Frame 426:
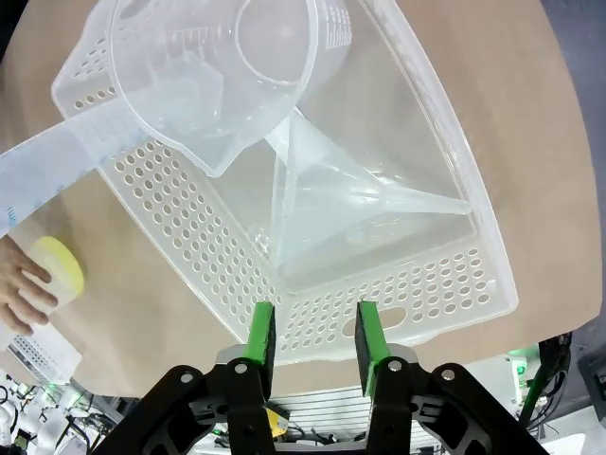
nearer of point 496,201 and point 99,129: point 99,129
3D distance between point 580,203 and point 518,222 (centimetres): 5.8
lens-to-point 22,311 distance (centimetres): 31.4
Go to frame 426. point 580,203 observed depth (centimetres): 20.8
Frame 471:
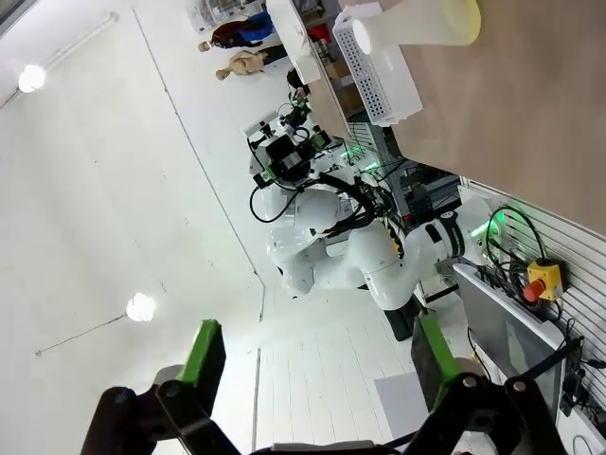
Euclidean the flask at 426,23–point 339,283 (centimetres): 79.1
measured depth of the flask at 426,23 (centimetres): 33.3
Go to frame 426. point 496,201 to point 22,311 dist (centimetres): 51.7
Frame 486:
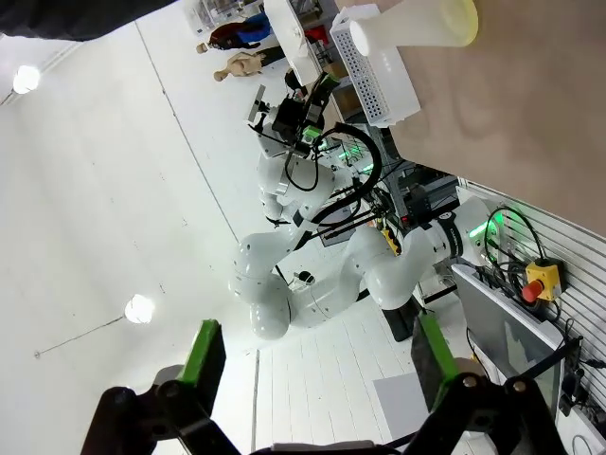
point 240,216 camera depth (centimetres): 461.1
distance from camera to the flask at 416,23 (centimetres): 33.8
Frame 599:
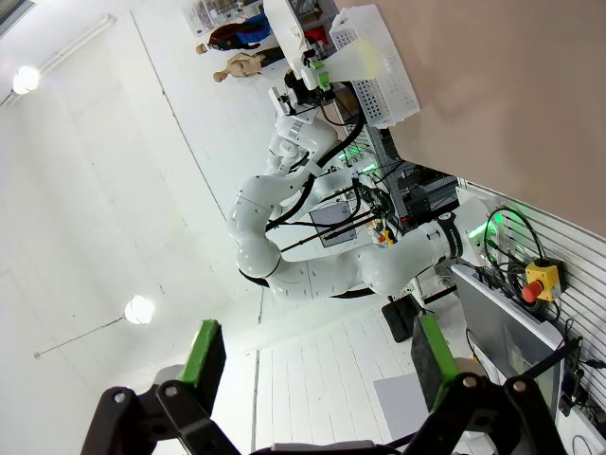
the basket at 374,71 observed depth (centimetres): 69.2
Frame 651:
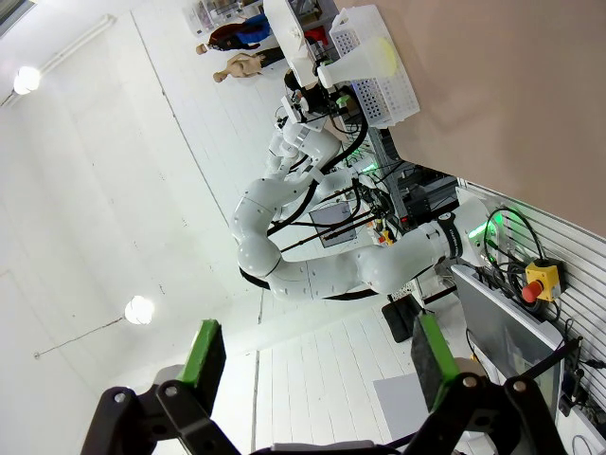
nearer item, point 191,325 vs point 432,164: point 432,164
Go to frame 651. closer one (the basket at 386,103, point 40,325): basket at 386,103
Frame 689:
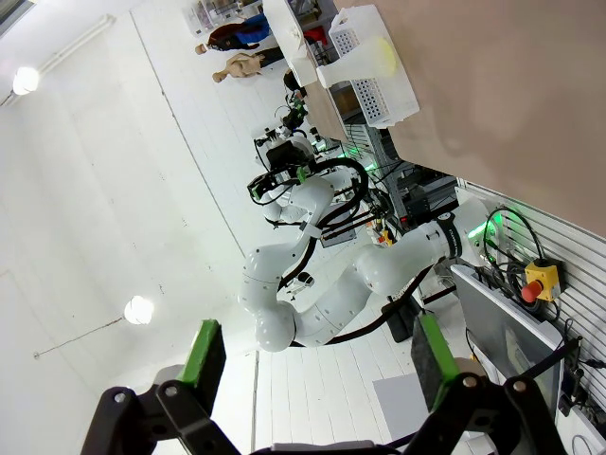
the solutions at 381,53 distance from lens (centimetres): 65.5
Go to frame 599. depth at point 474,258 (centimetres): 86.5
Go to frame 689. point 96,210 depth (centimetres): 424.1
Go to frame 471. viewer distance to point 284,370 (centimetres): 325.5
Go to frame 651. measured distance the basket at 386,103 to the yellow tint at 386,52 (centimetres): 11.5
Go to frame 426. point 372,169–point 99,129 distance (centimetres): 18.4
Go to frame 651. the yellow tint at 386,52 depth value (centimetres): 65.8
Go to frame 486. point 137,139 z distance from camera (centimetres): 406.5
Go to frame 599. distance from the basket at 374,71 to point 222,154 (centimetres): 389.2
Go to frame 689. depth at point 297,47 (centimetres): 173.0
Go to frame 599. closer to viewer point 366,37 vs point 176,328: point 366,37
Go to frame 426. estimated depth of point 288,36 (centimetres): 20.7
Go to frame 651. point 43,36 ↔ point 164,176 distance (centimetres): 269.4
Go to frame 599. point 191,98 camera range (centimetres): 401.7
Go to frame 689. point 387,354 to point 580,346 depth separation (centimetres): 246.8
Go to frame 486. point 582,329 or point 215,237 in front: point 582,329
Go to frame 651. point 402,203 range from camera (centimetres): 194.1
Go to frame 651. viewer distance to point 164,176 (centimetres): 428.3
